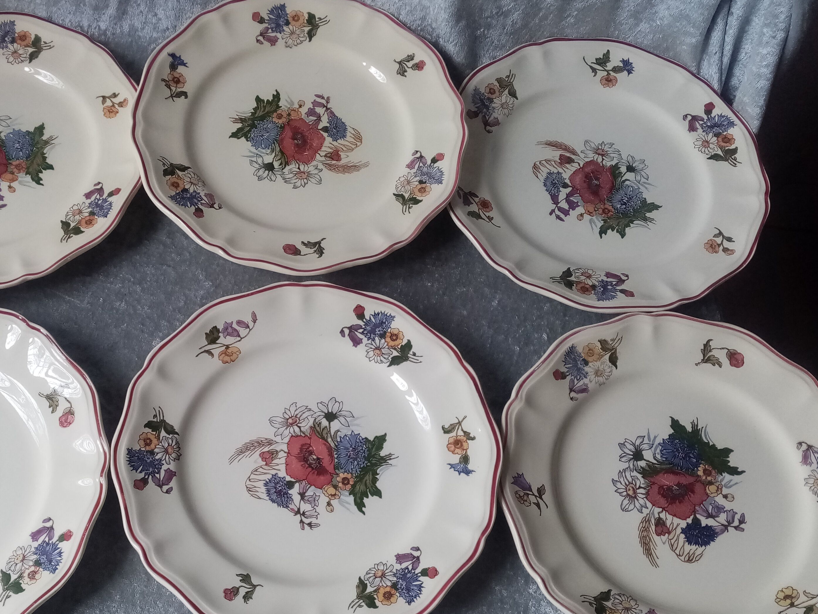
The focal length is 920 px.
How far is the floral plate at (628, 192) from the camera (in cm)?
66.9
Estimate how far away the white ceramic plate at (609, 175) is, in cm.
66.9
